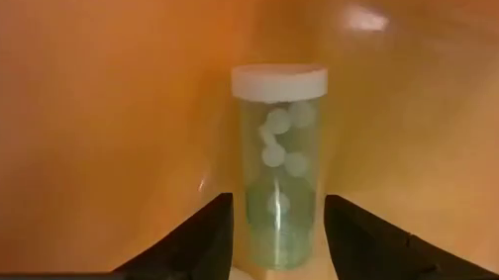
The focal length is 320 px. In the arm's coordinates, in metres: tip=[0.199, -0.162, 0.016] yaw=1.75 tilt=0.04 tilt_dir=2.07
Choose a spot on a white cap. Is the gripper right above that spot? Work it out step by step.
White cap: pixel (266, 83)
Going straight down, the gripper lands at: (280, 207)
Gap right in the picture ≈ -0.005 m
Gap up in the picture ≈ 0.043 m
Picture right, in the arm's axes = (cos(yaw), sin(yaw)) = (cos(1.75), sin(1.75)) = (-0.178, 0.984)
Picture up, in the arm's axes = (-sin(yaw), cos(yaw)) = (-0.984, -0.178)
Move = gap right · picture right + gap up · picture up = -0.005 · (-0.178, 0.984) + 0.043 · (-0.984, -0.178) = (-0.041, -0.013) m
Goal = tip + move = (0.199, -0.162) + (-0.041, -0.013) = (0.158, -0.175) m
Distance to move = √((-0.041)² + (-0.013)²) = 0.043 m
Lined up (within 0.02 m)? 0.043 ≥ 0.02, so no
